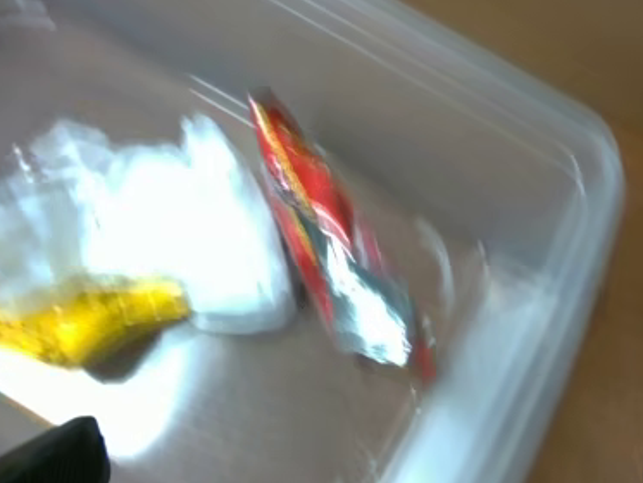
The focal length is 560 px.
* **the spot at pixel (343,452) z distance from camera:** 228 mm
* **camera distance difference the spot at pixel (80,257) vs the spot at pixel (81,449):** 126 mm
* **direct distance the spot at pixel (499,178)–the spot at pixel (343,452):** 127 mm
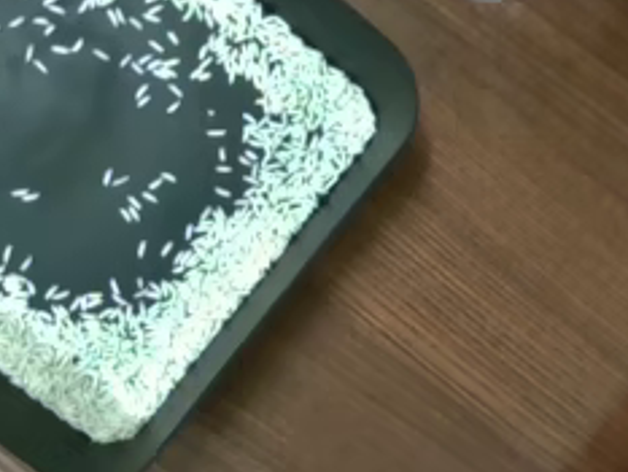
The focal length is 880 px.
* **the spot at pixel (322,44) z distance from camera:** 333 mm
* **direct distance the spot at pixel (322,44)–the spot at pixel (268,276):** 88 mm
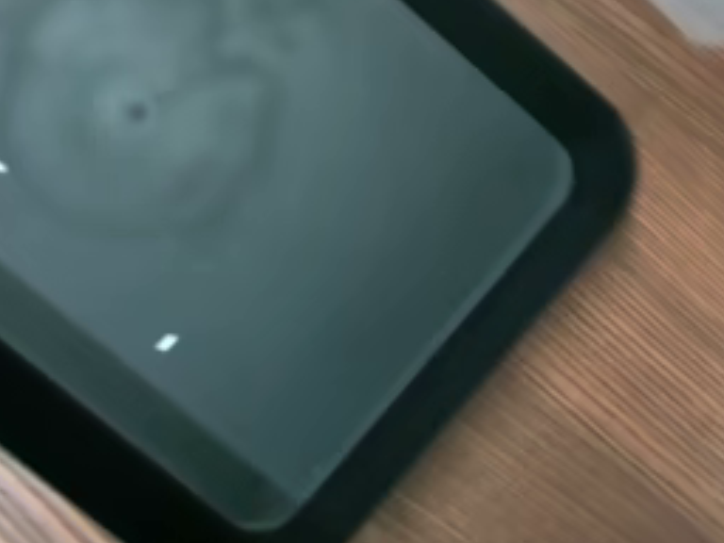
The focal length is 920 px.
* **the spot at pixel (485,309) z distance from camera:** 299 mm
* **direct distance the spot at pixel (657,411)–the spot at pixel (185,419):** 158 mm
